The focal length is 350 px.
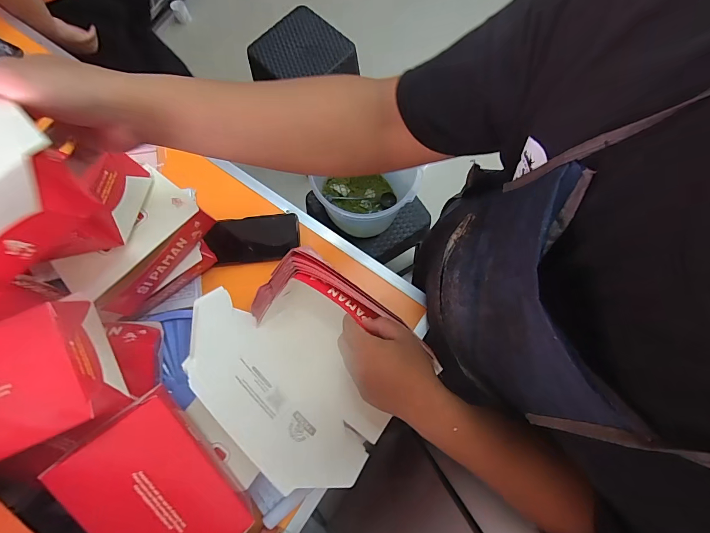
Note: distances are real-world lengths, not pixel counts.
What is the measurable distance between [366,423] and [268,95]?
42.8 centimetres

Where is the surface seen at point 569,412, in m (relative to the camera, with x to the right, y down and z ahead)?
(0.145, 0.098, 0.234)

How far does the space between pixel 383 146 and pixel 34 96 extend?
0.287m

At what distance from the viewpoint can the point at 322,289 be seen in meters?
0.448

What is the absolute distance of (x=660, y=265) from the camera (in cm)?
18.5

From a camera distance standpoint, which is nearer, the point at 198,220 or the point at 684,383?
the point at 684,383

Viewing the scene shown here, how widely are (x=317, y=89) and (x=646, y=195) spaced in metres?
0.280

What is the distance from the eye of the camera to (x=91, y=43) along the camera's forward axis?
81.9 cm

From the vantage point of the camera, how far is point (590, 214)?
216 millimetres

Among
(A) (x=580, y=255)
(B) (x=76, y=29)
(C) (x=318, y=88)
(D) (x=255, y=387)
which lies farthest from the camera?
(B) (x=76, y=29)

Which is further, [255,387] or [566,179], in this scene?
[255,387]

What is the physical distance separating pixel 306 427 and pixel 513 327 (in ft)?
0.987

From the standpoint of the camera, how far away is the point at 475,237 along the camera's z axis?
0.391 m

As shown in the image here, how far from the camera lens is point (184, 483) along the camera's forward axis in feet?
1.180

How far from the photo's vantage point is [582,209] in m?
0.220

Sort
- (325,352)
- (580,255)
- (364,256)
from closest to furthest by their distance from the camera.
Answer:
(580,255), (325,352), (364,256)

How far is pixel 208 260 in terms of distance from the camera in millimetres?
560

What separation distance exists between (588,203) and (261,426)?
1.337ft

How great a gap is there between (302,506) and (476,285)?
1.379ft

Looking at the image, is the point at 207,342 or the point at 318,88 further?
the point at 207,342

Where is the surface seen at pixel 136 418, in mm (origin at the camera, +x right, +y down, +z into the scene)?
(-215, 150, 342)

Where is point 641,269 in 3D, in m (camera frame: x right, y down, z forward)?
(0.160, 0.001, 0.193)

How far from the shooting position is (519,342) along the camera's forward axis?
0.928 ft
